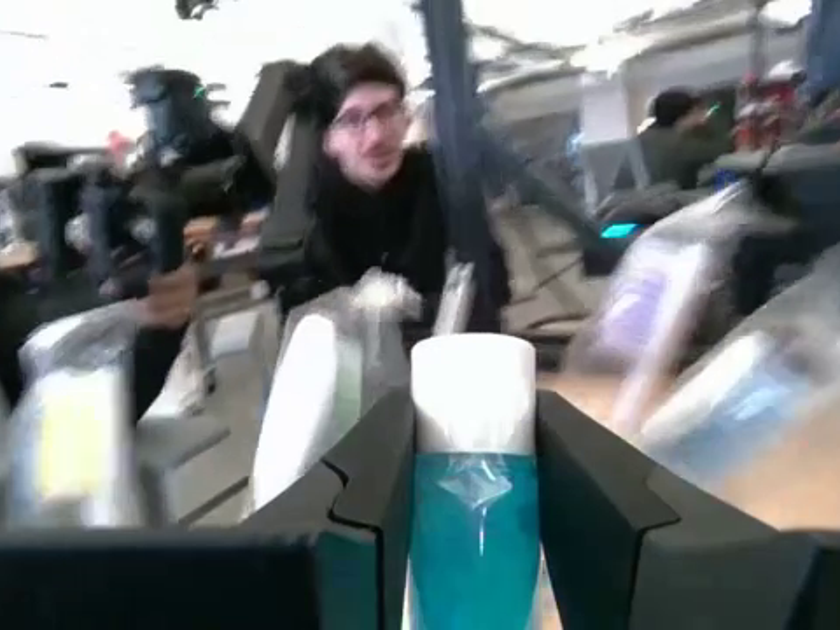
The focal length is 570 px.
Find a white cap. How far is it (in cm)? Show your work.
Pixel: (473, 368)
Endpoints: (412, 394), (534, 394)
Size in the image = 534 - 412 = 122 px
Actual size ≈ 2.1 cm
Distance = focal length * actual size / size in the image = 570 * 2.1 / 122 = 9.8 cm
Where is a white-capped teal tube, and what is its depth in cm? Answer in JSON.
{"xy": [476, 532], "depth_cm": 8.7}
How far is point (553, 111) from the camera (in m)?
4.448
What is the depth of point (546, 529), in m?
0.088
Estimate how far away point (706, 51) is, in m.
4.049
